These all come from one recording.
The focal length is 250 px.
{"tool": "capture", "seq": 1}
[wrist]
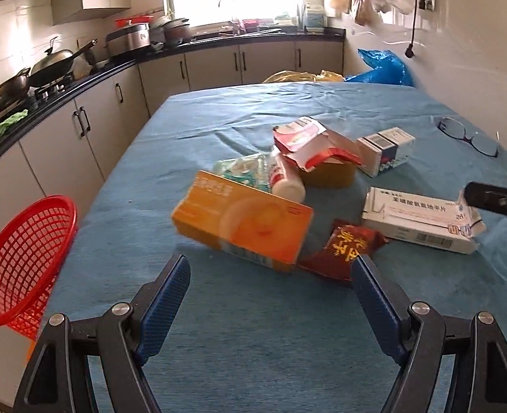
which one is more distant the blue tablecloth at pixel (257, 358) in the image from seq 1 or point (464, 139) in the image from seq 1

Point (464, 139) in the image from seq 1.

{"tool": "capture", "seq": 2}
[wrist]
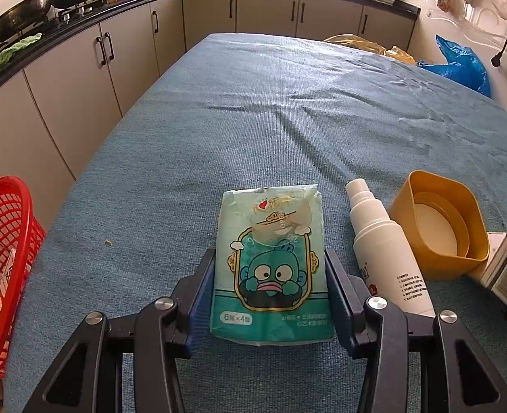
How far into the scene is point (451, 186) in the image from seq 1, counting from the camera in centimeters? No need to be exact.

Roughly 23 centimeters.

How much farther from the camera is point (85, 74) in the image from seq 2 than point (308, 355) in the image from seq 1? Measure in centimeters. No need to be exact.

54 centimeters.

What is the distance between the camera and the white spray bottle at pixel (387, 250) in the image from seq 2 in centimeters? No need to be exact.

Roughly 11 centimeters.

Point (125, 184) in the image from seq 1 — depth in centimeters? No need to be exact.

Roughly 28 centimeters.

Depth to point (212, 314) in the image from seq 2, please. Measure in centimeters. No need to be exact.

Roughly 10 centimeters.

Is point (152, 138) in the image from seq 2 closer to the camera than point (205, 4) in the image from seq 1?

Yes.

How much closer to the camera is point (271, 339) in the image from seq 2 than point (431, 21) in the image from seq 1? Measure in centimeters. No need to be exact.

40 centimeters.

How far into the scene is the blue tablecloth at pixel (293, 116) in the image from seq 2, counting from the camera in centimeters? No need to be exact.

Roughly 21 centimeters.

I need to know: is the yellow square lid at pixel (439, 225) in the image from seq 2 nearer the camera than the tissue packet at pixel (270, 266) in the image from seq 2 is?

No.

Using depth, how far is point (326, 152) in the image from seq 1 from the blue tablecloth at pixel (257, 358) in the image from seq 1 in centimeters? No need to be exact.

Roughly 17 centimeters.

